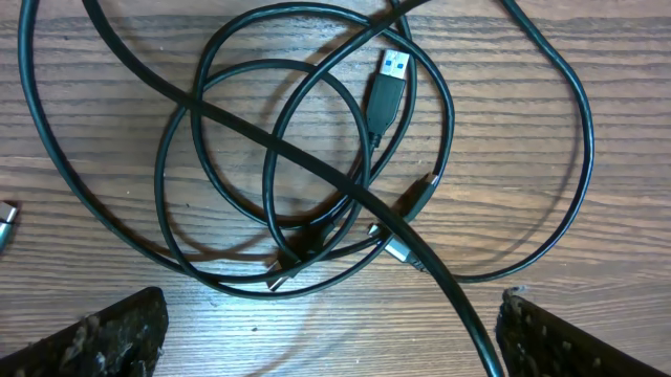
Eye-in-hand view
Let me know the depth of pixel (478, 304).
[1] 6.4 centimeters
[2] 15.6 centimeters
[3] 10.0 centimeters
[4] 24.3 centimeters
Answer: 4
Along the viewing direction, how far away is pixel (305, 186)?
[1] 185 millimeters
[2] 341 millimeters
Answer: 1
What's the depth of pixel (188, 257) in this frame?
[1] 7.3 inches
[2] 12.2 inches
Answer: 1
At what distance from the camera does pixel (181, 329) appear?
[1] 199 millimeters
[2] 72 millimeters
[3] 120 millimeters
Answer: 1
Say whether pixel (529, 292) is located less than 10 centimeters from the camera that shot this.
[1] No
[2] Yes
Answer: 1
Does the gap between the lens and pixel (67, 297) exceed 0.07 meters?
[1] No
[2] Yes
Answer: 2
